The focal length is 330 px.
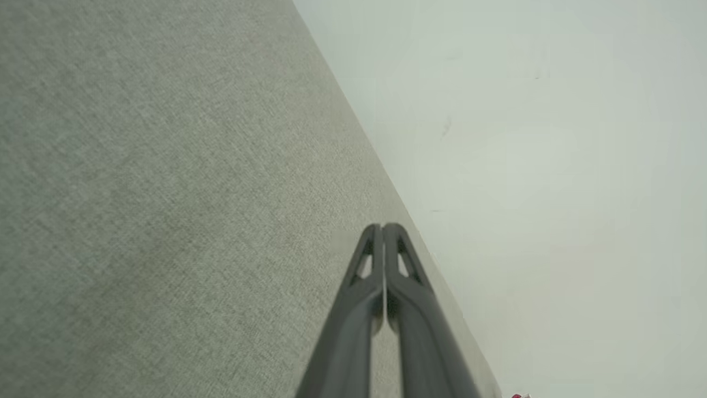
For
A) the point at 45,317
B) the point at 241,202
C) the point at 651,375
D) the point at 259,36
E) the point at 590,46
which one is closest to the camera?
the point at 45,317

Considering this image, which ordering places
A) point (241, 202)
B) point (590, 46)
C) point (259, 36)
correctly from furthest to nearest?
1. point (590, 46)
2. point (259, 36)
3. point (241, 202)

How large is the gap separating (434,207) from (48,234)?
0.631 metres

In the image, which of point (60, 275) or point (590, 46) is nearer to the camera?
point (60, 275)

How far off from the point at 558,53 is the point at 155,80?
1.836 feet

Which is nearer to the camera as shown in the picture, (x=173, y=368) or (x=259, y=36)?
(x=173, y=368)

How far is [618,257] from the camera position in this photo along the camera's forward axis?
66.4 cm

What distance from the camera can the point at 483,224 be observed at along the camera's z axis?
0.685 m

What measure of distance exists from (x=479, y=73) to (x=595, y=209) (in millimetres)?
362

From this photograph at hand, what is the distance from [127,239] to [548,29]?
23.25 inches

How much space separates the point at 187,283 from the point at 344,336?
4.26 inches

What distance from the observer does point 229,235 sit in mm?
172

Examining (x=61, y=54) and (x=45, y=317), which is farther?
(x=61, y=54)

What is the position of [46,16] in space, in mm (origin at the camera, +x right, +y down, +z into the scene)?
(-122, -72, 133)

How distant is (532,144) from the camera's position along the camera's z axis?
22.85 inches

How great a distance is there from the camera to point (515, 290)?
760 millimetres

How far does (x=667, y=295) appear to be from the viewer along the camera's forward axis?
68.9cm

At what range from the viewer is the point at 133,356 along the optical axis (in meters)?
0.123

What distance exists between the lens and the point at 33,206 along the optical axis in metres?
0.113

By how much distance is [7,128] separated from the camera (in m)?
0.113

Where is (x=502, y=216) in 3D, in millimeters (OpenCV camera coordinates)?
(306, 36, 667)

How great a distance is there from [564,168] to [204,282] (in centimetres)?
64.1

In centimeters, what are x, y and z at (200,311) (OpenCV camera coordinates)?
(-6.7, 4.9, 14.8)
